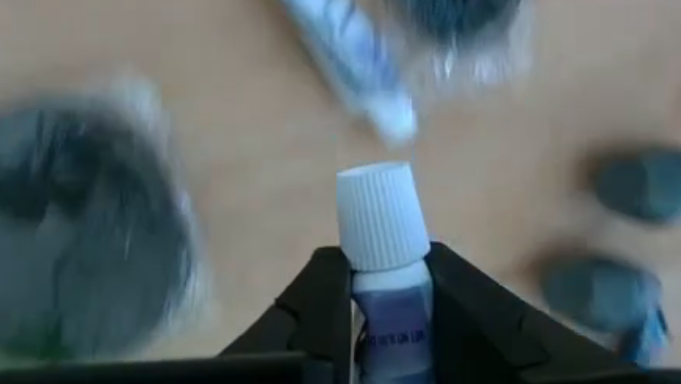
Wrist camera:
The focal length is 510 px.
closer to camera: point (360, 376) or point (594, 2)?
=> point (360, 376)
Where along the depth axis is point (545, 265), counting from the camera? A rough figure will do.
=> 296 mm
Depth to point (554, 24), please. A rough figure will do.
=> 246 mm
